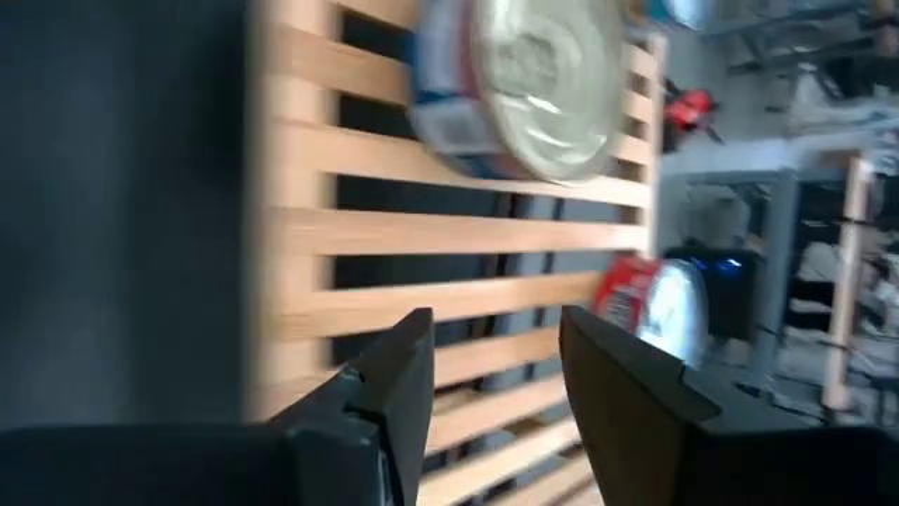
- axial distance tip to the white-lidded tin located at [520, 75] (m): 0.063
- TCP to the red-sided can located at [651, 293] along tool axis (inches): 4.8
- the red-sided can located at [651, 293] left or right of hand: right
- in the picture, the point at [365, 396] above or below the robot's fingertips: below
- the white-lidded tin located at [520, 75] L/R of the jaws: right
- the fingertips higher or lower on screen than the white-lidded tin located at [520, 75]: lower
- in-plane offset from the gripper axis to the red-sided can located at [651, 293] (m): 0.097 to the right / 0.049 down
